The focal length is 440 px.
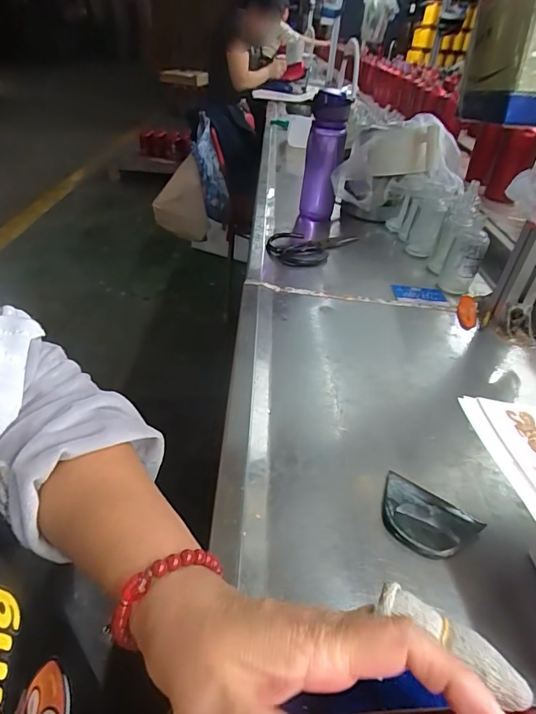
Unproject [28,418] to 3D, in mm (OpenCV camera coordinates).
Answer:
(-150, 39, 274)

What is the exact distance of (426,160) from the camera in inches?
33.30

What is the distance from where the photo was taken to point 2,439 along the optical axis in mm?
270

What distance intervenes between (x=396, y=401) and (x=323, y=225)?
0.388 meters

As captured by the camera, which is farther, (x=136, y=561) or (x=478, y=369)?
(x=478, y=369)

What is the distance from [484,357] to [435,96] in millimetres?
1303

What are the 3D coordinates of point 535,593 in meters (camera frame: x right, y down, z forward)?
(0.205, 0.181, 0.336)

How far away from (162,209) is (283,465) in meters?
1.261

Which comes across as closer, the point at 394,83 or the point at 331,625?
the point at 331,625

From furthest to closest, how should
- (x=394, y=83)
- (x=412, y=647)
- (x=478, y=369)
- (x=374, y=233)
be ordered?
(x=394, y=83) → (x=374, y=233) → (x=478, y=369) → (x=412, y=647)

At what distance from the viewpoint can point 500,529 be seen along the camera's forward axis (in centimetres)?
37.5

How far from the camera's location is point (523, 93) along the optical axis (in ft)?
1.483

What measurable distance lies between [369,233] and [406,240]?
0.276 feet

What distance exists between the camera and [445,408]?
2.332ft

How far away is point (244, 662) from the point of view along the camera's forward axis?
17.0cm

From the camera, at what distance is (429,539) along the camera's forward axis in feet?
1.141

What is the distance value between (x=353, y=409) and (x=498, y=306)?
0.917ft

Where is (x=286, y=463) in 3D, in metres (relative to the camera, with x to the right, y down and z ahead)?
(0.017, 0.096, 0.398)

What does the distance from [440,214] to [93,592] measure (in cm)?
77.3

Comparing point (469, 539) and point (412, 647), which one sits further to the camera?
point (469, 539)

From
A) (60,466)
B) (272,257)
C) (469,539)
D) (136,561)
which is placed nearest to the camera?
(136,561)

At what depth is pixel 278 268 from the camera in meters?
0.730

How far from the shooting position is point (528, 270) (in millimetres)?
614
